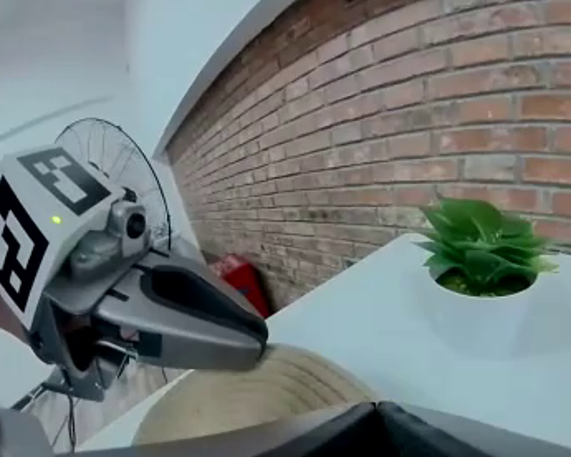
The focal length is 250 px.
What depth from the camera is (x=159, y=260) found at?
200 mm

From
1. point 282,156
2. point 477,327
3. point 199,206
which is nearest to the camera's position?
point 477,327

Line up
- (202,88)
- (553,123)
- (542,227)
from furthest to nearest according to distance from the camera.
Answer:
(202,88)
(542,227)
(553,123)

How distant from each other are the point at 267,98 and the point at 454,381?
1035 mm

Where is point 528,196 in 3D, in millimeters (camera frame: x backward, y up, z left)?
(-337, 90, -448)

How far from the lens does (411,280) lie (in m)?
0.38

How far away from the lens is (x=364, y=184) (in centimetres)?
69.5

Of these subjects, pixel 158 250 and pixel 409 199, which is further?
pixel 409 199

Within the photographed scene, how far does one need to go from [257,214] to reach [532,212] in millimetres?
1168

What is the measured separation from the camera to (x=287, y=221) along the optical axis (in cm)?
111.9

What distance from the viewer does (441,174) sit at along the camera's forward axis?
492 millimetres

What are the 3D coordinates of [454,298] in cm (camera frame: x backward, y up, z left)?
(-17.2, -5.6, -14.0)

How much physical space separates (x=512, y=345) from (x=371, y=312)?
0.20m

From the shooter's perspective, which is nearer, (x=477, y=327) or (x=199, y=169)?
(x=477, y=327)

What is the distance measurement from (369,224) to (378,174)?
0.509ft

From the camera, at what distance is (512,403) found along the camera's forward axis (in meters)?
0.12

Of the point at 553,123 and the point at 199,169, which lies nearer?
the point at 553,123

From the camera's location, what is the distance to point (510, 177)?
0.36 m

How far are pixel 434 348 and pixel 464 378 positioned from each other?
0.181 feet

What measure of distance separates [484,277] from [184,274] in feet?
0.83

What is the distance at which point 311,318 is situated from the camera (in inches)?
14.91

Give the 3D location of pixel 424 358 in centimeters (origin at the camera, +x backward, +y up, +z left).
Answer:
(-22.1, -14.3, -14.7)

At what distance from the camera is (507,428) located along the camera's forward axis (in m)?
0.11
